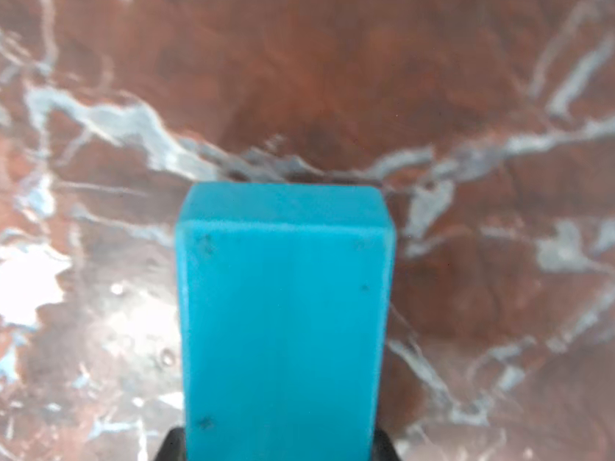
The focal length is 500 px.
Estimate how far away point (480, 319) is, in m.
0.087
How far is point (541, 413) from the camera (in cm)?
9.2
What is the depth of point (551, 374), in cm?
8.9
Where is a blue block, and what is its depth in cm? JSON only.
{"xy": [285, 252], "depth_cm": 6.8}
